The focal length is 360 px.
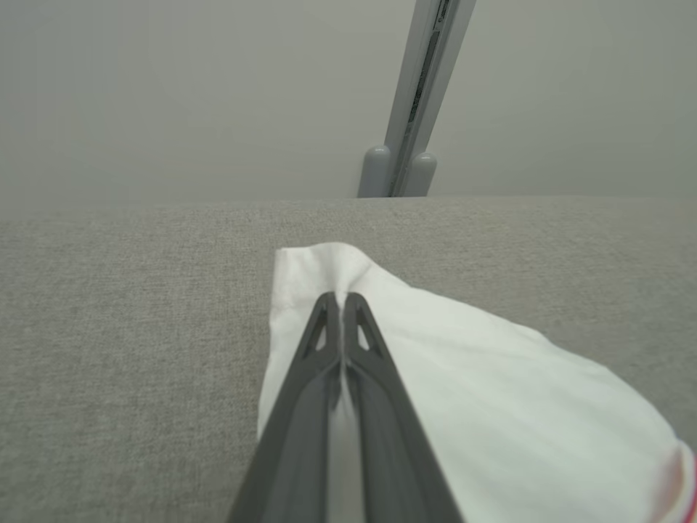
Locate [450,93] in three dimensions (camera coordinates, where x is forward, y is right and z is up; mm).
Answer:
(480, 137, 225)

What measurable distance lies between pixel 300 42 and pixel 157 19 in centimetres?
15.0

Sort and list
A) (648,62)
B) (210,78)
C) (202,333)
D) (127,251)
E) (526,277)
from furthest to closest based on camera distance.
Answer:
(648,62), (210,78), (526,277), (127,251), (202,333)

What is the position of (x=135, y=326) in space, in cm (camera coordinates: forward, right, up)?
(14.0, -8.5, -2.6)

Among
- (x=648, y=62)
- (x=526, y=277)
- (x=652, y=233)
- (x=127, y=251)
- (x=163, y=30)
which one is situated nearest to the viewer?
(x=127, y=251)

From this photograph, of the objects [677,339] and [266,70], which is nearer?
[677,339]

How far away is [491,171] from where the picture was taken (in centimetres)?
58.4

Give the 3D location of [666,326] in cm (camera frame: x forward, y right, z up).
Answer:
(17.7, 16.7, -3.4)

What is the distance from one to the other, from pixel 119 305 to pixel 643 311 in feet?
0.84

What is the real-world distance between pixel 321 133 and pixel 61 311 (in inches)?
16.43

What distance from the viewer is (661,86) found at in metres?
0.52

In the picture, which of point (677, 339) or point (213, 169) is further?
point (213, 169)

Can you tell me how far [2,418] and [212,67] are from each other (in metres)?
0.41

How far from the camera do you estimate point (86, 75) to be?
1.280 ft

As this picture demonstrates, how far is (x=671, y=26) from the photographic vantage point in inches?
17.97

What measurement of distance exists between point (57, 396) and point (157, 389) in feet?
0.11

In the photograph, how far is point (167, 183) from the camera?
504 mm

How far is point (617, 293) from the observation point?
0.19 m

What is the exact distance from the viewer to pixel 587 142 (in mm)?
574

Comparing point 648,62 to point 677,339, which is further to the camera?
point 648,62

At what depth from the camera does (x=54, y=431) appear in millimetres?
108

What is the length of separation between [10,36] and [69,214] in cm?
32.4

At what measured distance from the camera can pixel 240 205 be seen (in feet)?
0.70
